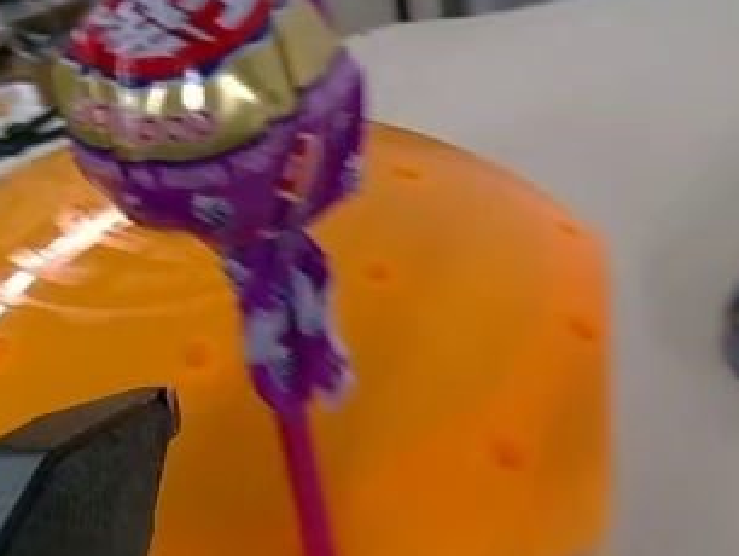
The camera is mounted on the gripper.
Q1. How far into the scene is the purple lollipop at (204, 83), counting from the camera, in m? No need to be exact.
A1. About 0.10 m.

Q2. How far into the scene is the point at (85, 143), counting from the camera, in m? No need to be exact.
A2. About 0.10 m.

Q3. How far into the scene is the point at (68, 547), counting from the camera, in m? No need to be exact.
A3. About 0.08 m.

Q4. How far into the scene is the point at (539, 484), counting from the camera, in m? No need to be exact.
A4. About 0.14 m.

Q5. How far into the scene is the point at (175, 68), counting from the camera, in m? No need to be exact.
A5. About 0.10 m.

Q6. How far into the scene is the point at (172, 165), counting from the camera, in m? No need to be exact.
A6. About 0.10 m.

